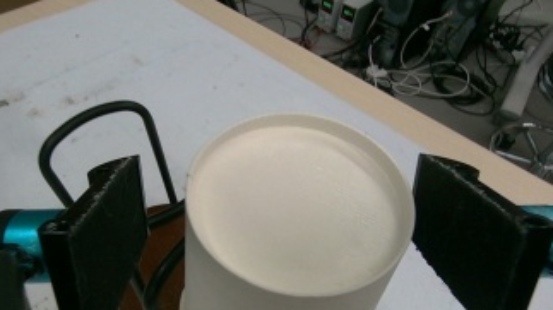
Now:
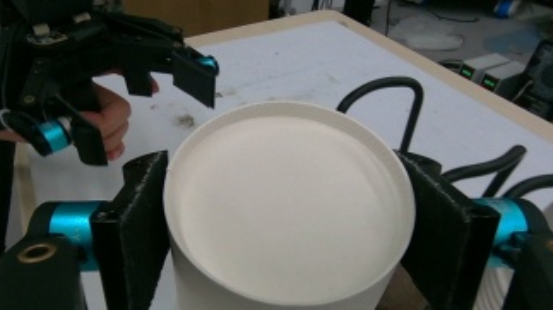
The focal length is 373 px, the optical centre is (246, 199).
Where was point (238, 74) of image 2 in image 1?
[30, 71]
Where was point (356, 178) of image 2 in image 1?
moved
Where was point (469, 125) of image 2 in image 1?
[274, 96]
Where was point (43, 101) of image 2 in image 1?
out of view
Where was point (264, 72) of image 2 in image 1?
[60, 64]
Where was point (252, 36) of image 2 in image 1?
[49, 16]
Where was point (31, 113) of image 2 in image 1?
out of view
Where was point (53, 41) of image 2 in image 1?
out of view
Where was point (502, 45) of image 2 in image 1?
out of view
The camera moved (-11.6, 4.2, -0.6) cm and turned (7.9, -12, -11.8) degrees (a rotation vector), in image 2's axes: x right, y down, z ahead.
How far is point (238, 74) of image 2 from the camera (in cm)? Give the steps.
Match in image 1: (30, 71)
Lens distortion: small
With the camera's turn undone = (30, 71) rotated by (-7.9, 12, 11.8) degrees = (151, 105)
Shift in x = 151 - 238 = -87 px
Pixels from centre = 151 - 246 = -95 px
Depth = (focal length * move right - pixels from centre * move ahead) / shift = (373 * (-11.6) - (-95) * (-0.6)) / (-87) = (-4326.8 - 57) / (-87) = -4383.8 / (-87) = 50.4 cm
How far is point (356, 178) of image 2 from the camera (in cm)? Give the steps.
Match in image 1: it moved, so can't triangulate
Depth: about 9.5 cm
